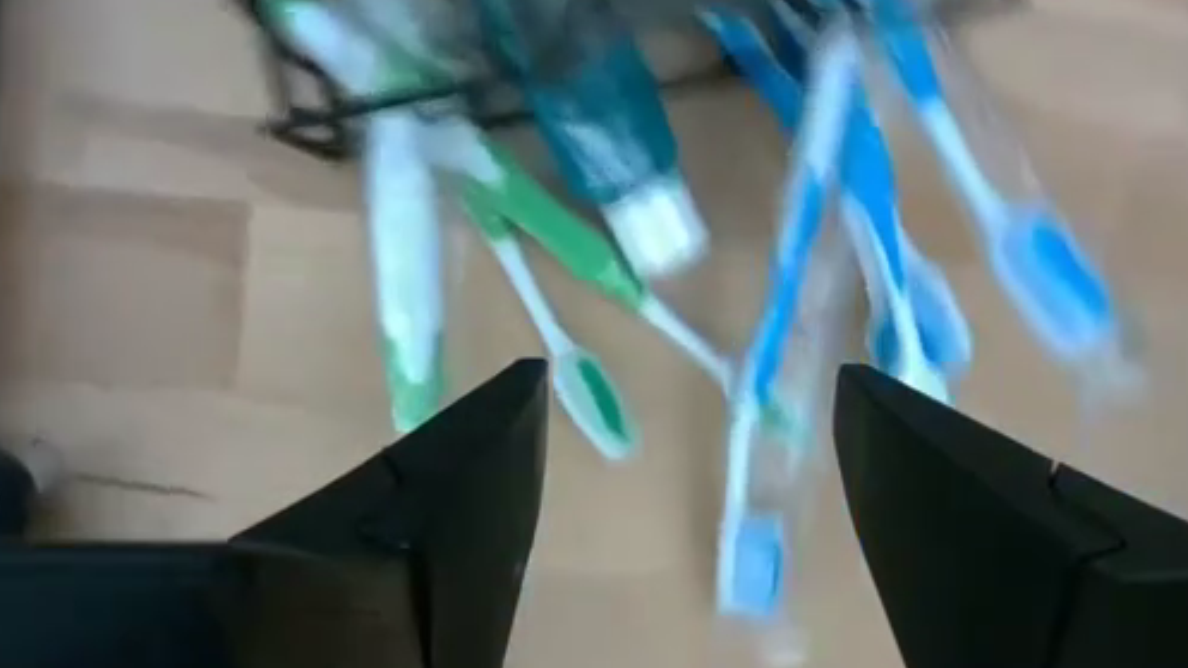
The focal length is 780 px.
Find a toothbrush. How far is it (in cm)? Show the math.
Pixel: (580, 381)
Opposite edges: (464, 188), (624, 455)
Apparent size = √((624 - 464)² + (455 - 188)²) = 311 px
Real size ≈ 8.0 cm
Depth = focal length · real size / apparent size = 780 · 8.0 / 311 = 20.1 cm
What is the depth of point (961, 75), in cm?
23.7
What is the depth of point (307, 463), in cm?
19.8
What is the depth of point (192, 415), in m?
0.192
